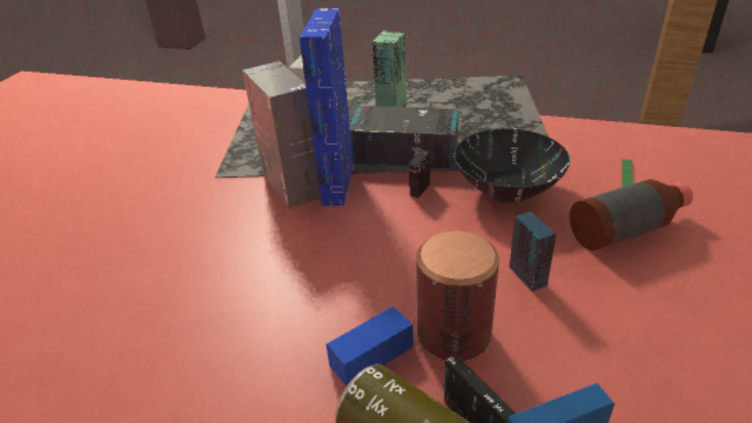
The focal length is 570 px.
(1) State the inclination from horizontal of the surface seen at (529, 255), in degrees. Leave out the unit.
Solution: 90
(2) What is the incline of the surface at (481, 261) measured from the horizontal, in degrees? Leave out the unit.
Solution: 0
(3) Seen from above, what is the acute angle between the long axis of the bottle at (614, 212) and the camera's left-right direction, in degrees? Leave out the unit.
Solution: 22
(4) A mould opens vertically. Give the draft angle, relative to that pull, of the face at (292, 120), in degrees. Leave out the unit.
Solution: 0
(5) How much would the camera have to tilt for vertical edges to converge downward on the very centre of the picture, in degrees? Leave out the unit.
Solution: 54
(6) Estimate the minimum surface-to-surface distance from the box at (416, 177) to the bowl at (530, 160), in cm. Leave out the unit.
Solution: 3.3
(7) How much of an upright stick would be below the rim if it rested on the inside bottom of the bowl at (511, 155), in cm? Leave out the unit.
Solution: 4.7
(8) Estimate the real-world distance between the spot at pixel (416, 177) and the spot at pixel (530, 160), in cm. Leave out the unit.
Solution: 16.5
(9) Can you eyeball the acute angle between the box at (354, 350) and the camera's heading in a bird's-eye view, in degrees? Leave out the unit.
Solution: 57
